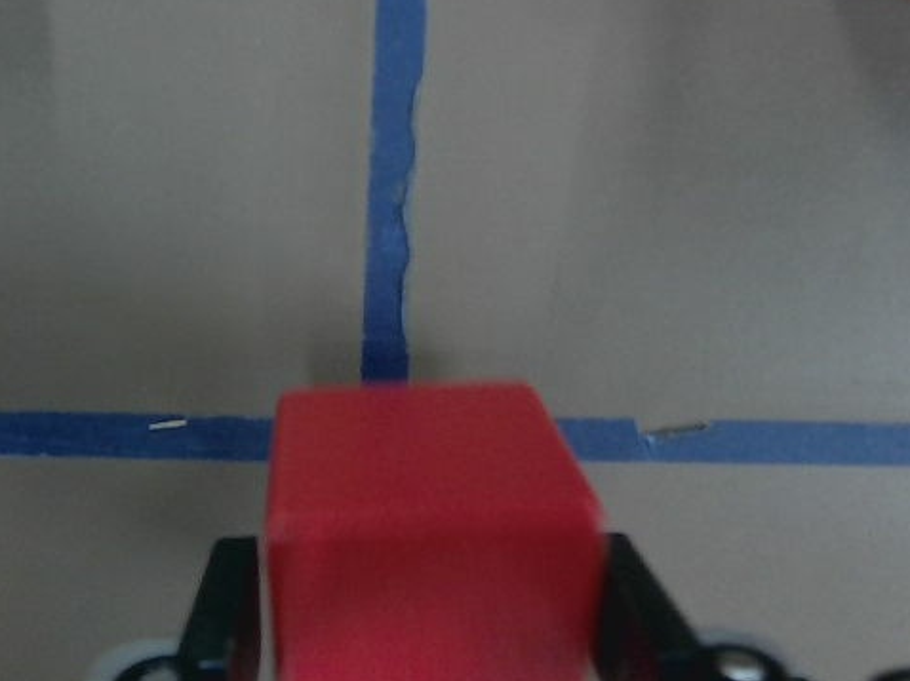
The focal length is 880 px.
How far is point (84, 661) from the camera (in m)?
0.12
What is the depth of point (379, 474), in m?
0.14
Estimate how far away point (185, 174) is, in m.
0.17
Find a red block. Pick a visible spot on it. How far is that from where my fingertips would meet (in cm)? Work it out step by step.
Where the fingertips would meet: at (418, 581), depth ≈ 16.0 cm
Red block: at (435, 533), depth ≈ 12.6 cm
Ahead = object depth - fingertip depth = 12.6 - 16.0 = -3.4 cm
Right of the fingertips ≈ 0.0 cm
Down from the fingertips ≈ -1.9 cm
Straight-line distance = √(ahead² + right² + down²) = √((-3.4)² + 0.0² + (-1.9)²) = 3.9 cm
